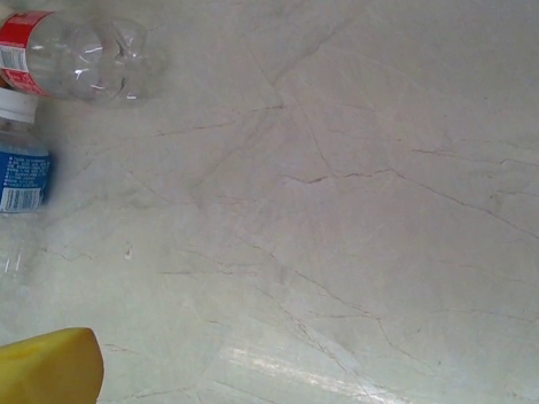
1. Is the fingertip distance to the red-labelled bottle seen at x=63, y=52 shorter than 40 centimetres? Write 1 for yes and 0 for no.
1
